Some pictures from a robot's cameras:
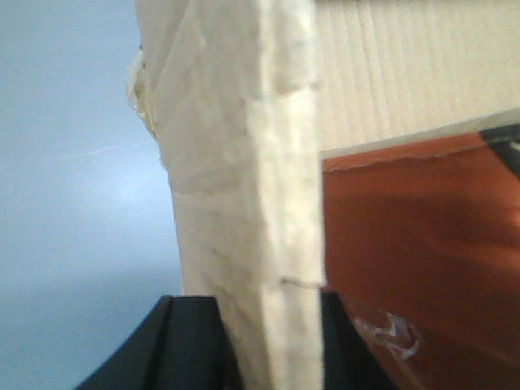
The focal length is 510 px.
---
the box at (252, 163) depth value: 3 inches.
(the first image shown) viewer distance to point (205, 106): 5 inches.
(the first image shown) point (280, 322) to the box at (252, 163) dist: 1 inch.
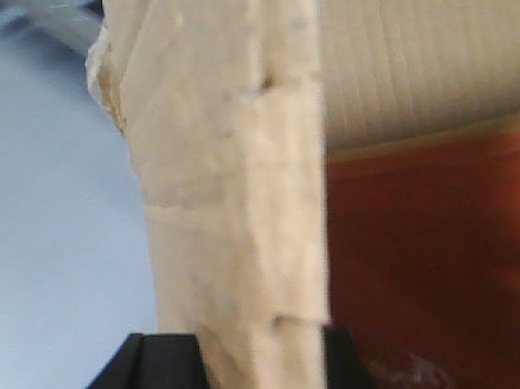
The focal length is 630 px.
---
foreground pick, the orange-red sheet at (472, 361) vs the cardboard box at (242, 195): The cardboard box.
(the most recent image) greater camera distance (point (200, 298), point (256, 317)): Point (200, 298).
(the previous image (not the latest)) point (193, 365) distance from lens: 4 inches.
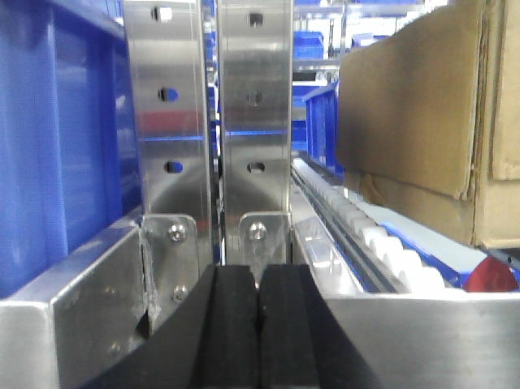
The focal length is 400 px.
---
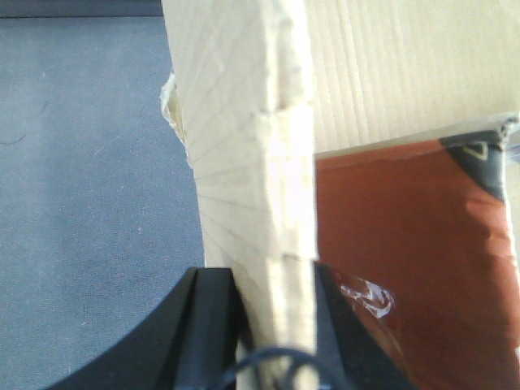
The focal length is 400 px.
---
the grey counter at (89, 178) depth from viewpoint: 22 inches.
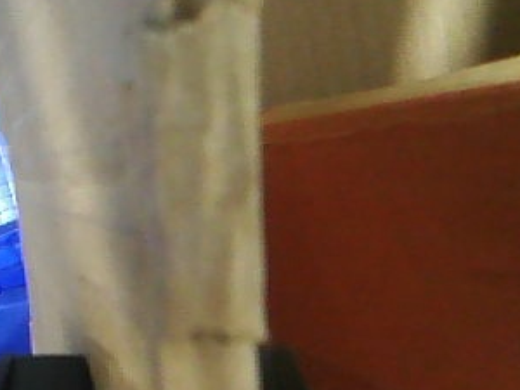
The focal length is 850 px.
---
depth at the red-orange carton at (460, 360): 6 inches.
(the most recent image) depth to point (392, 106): 6 inches.
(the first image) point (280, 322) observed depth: 3 inches.
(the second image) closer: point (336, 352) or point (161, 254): Point (336, 352).
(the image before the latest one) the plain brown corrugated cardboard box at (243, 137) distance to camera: 3 inches.
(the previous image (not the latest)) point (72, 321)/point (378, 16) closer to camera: Point (378, 16).
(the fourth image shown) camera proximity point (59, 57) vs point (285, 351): Point (285, 351).
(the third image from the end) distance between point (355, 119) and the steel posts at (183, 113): 14 inches.
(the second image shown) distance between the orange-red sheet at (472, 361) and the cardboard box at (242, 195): 6 inches.
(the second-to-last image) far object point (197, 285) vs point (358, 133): Point (358, 133).
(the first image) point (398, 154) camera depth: 7 inches.
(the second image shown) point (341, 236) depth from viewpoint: 10 inches.
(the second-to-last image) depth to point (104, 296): 20 inches.
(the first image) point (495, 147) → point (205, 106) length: 3 inches.
